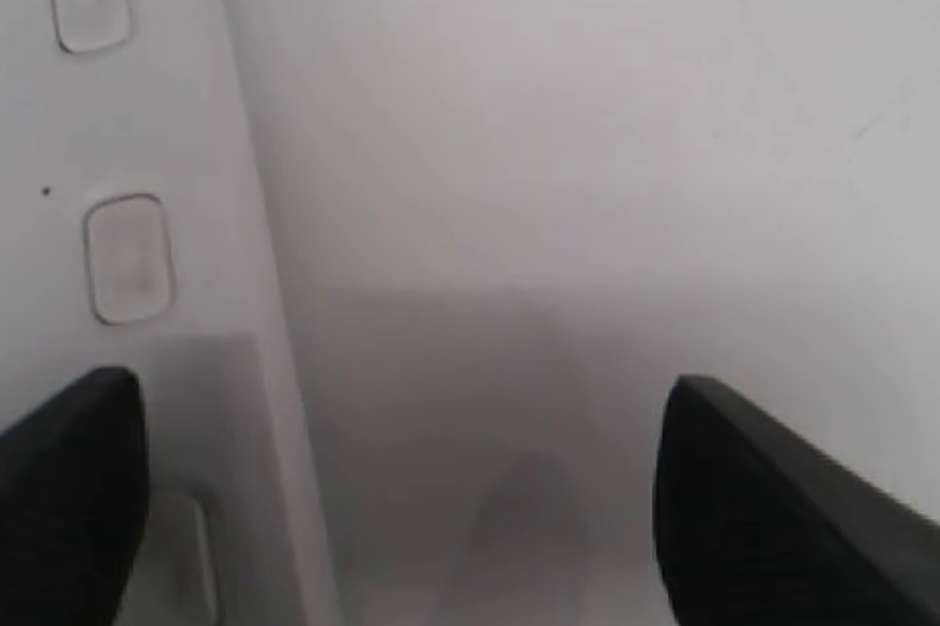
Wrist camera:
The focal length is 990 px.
so is the switch at (172, 574) left of the tool tip or what
Answer yes or no.
Yes
